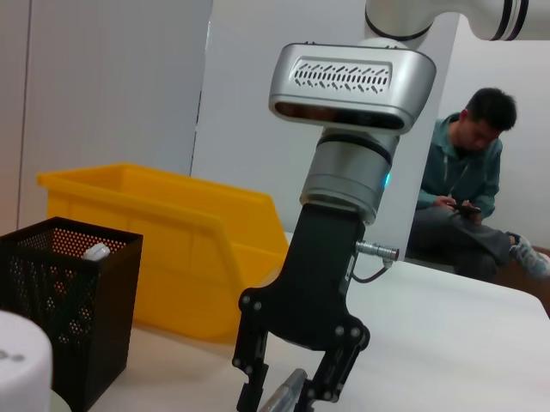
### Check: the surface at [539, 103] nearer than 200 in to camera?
Yes.

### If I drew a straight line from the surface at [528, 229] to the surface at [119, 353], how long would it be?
Estimated: 111.7 in.

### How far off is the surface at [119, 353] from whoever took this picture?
Close to 15.6 in.

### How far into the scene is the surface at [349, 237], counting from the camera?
12.9 in, roughly.

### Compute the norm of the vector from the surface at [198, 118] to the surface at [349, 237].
My estimate is 26.5 in.

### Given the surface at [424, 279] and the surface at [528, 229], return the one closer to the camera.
That's the surface at [424, 279].

